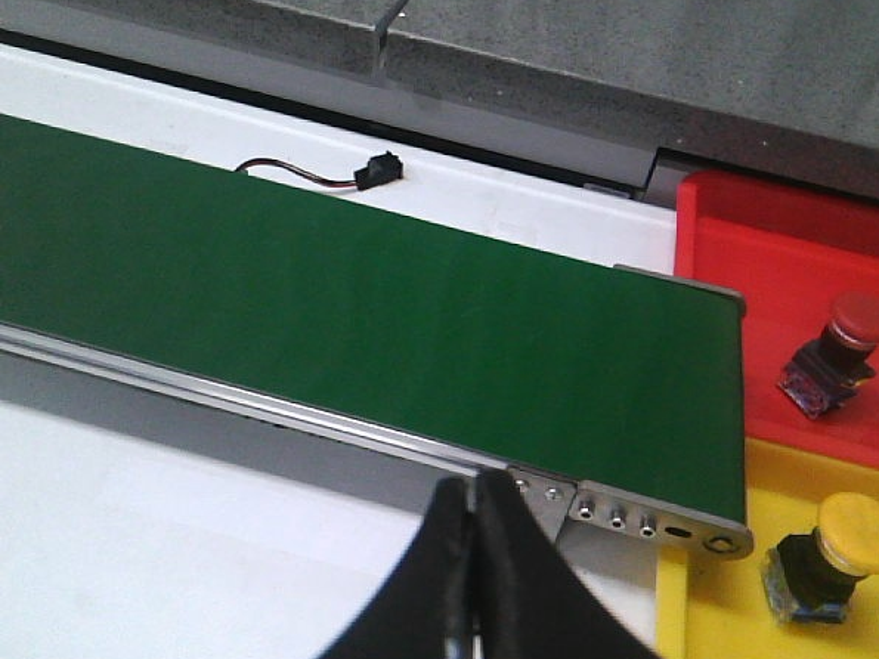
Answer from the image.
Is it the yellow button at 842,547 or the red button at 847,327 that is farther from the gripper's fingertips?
The red button.
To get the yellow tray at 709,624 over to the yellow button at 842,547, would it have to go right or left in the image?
Right.
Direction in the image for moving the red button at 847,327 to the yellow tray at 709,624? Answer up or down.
Down.
